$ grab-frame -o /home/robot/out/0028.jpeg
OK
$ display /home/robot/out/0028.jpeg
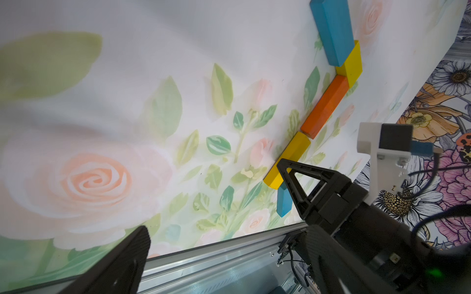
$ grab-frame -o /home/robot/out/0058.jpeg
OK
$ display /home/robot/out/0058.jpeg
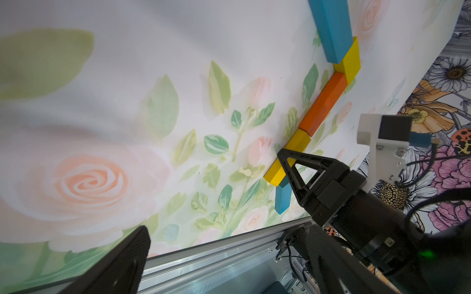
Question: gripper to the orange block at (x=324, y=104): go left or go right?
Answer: Right

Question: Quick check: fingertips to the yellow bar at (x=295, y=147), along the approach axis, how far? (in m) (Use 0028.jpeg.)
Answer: About 0.147 meters

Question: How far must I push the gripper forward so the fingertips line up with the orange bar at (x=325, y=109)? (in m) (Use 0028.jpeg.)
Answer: About 0.164 meters

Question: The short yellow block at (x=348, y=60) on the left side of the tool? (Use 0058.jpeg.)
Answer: No

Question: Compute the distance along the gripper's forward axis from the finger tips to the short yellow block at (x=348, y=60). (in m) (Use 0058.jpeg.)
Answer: About 0.174 meters

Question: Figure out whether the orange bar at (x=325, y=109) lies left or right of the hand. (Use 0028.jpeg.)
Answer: Right

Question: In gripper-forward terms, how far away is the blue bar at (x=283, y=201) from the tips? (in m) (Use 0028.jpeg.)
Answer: About 0.159 meters

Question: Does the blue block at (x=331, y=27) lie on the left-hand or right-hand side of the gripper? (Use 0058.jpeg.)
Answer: Right

